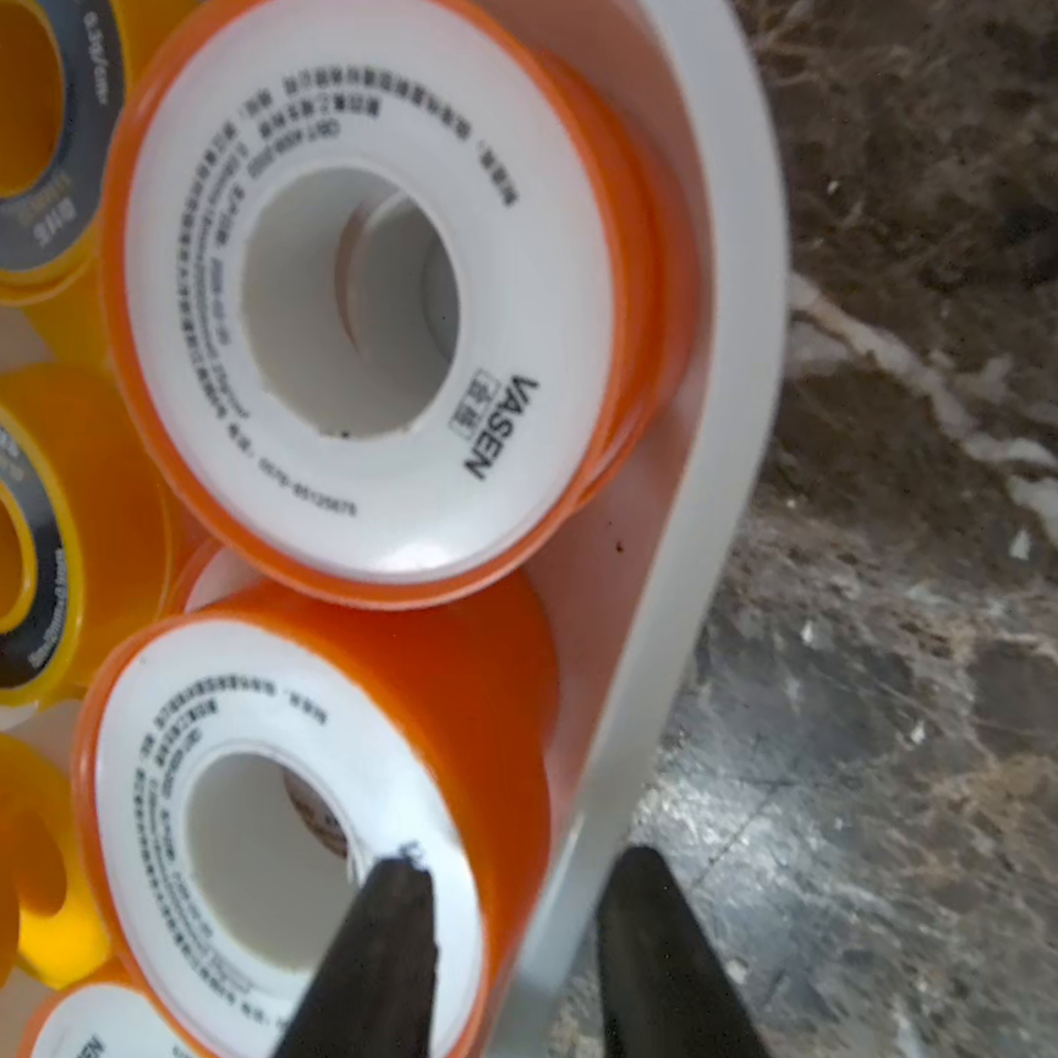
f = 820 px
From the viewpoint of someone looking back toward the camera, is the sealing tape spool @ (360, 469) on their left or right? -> right
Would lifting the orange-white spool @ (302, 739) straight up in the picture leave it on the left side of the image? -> yes
